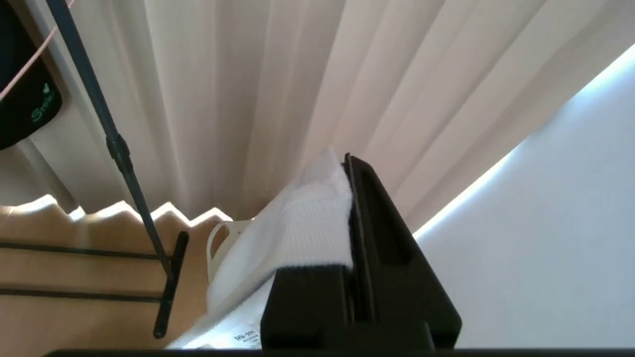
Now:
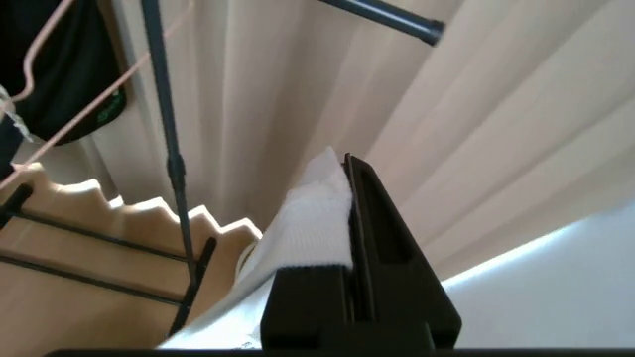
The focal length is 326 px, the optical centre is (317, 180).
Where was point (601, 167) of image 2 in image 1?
[521, 91]
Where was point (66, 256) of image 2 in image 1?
[33, 275]
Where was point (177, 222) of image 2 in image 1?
[142, 223]
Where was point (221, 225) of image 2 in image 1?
[190, 219]
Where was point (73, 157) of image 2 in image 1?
[18, 172]
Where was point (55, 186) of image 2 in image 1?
[6, 209]
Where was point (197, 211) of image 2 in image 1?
[164, 209]
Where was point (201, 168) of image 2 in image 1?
[157, 162]
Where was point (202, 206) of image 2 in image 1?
[168, 203]
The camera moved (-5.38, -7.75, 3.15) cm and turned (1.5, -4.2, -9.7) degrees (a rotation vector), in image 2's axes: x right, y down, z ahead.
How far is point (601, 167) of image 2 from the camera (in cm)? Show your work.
Same point in image 1: (521, 91)
Lens distortion: small
With the camera's turn undone = (521, 91) rotated by (-1.5, 4.2, 9.7) degrees = (567, 135)
Parallax in x = 567 - 601 = -34 px
Pixels from centre = 567 - 317 = 250 px
Depth = (focal length · move right - pixels from centre · move ahead) / parallax = (326 · (-5.38) - 250 · 3.15) / (-34) = (-1753.88 - 787.5) / (-34) = -2541.38 / (-34) = 74.7 cm
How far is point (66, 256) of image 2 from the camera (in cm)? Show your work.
Same point in image 1: (33, 275)
Lens distortion: small
With the camera's turn undone = (33, 275) rotated by (-1.5, 4.2, 9.7) degrees = (59, 234)
Parallax in y = 234 - 256 = -22 px
Pixels from centre = 234 - 180 = 54 px
Depth = (focal length · move down - pixels from centre · move ahead) / parallax = (326 · (-7.75) - 54 · 3.15) / (-22) = (-2526.5 - 170.1) / (-22) = -2696.6 / (-22) = 122.6 cm
